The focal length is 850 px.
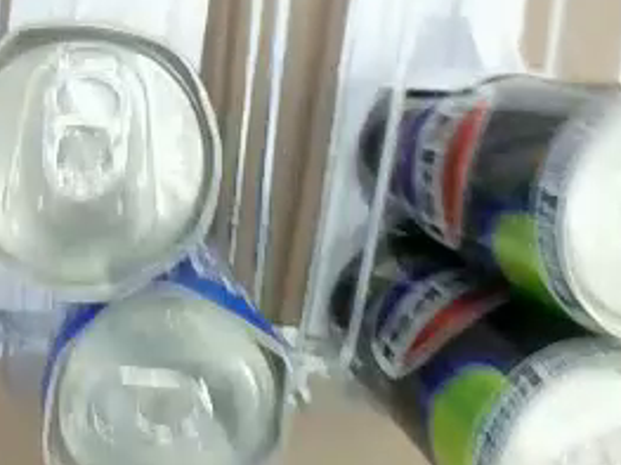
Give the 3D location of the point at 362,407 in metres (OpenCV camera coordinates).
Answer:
(0.021, 0.069, 0.335)

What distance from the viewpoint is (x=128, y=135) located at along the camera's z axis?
152mm

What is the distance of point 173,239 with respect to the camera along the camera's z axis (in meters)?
0.158

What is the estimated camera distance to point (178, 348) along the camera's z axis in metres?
0.163

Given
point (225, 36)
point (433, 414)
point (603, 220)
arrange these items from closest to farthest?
point (603, 220) < point (433, 414) < point (225, 36)

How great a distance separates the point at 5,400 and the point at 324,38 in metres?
0.176

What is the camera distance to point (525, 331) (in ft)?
0.670

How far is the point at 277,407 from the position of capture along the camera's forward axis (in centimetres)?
17.1

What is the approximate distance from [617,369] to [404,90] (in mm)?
140

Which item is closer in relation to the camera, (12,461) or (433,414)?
(433,414)

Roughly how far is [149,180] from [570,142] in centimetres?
8.8

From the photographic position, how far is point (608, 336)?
19.2 centimetres

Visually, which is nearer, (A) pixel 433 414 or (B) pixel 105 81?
(B) pixel 105 81

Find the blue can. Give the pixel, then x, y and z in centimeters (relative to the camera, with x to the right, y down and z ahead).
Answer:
[166,395], at (-2.8, 3.2, 16.4)

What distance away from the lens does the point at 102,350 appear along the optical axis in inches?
6.29

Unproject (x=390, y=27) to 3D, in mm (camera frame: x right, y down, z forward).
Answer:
(30, -74, 302)

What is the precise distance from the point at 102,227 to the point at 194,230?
0.68 inches

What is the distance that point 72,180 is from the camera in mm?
151
